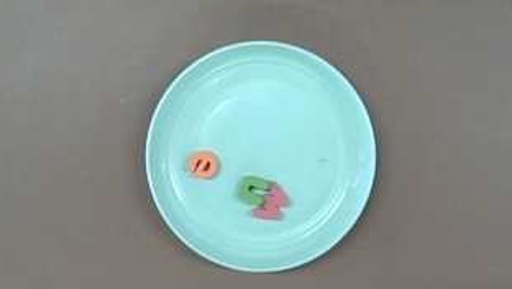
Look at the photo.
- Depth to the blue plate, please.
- about 56.2 centimeters
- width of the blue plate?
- about 19.7 centimeters
